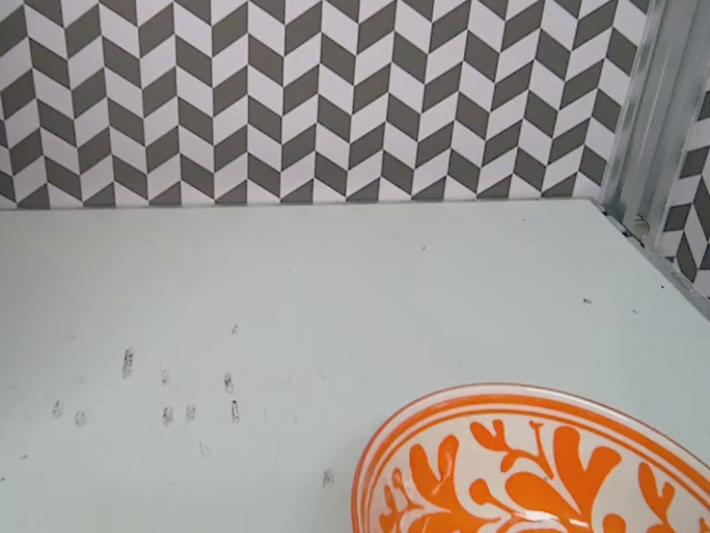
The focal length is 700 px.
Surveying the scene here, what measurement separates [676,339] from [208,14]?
33.1 centimetres

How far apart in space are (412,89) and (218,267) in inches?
7.73

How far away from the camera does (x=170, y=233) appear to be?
46.7 cm

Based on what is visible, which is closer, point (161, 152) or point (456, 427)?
point (456, 427)

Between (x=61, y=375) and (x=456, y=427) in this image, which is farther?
(x=61, y=375)

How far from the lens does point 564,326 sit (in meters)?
0.428

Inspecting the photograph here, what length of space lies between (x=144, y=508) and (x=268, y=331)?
0.432ft

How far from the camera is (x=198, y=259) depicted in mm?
445

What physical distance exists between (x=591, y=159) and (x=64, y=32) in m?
0.404

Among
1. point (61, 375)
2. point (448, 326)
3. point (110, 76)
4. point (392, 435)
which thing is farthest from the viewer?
point (110, 76)

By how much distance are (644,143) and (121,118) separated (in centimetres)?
38.3

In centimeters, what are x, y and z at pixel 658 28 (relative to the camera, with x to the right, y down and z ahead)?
(20.0, -15.6, 54.2)

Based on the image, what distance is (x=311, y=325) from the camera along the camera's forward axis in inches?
15.77

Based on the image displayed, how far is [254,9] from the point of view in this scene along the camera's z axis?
18.56 inches

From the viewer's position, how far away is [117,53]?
460 millimetres

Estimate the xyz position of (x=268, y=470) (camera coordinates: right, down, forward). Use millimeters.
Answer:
(-40, 82, 308)

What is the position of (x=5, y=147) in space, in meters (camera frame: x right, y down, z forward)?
(-0.258, -0.082, 0.470)

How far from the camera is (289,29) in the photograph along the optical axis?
48.5 cm

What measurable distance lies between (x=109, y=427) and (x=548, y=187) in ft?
1.321

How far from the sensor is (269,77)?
49.8 centimetres

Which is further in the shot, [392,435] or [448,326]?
[448,326]

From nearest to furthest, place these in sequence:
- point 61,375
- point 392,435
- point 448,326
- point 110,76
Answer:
point 392,435 < point 61,375 < point 448,326 < point 110,76

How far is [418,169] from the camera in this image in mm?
564
